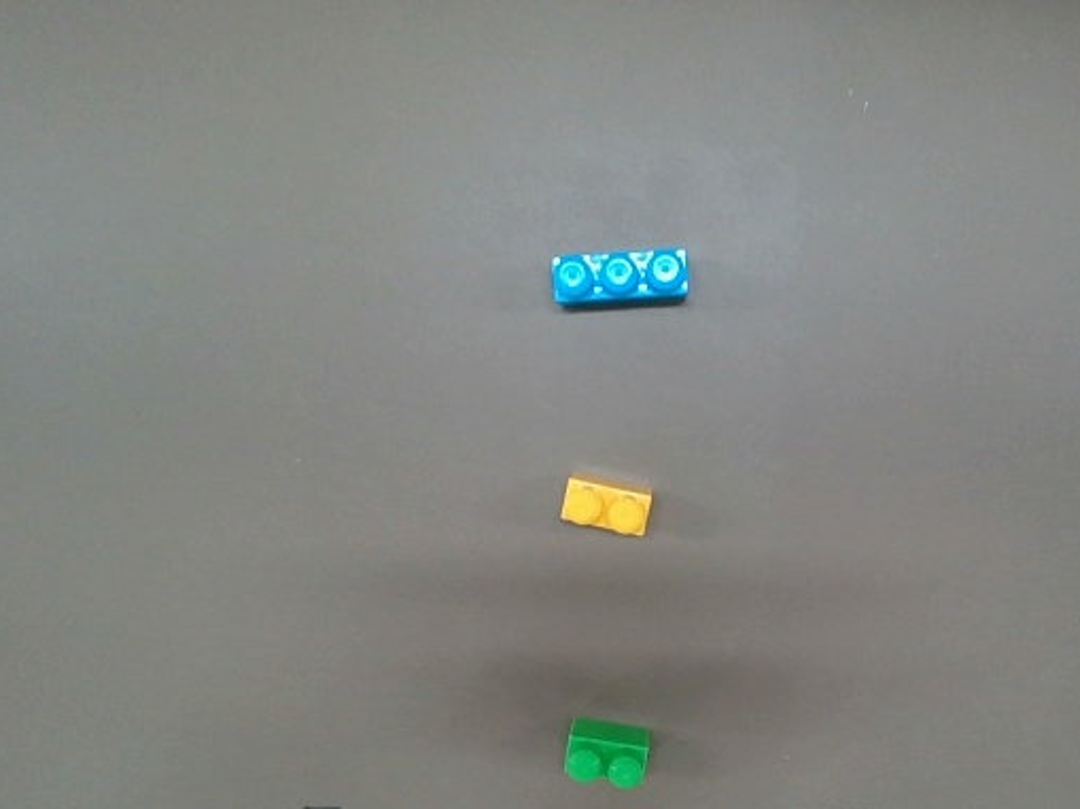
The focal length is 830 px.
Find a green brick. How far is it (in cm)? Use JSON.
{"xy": [607, 754], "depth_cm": 63.3}
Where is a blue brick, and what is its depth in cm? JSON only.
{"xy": [620, 279], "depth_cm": 56.7}
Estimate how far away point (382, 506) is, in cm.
64.2
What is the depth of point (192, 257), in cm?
60.8
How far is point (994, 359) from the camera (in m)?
0.62
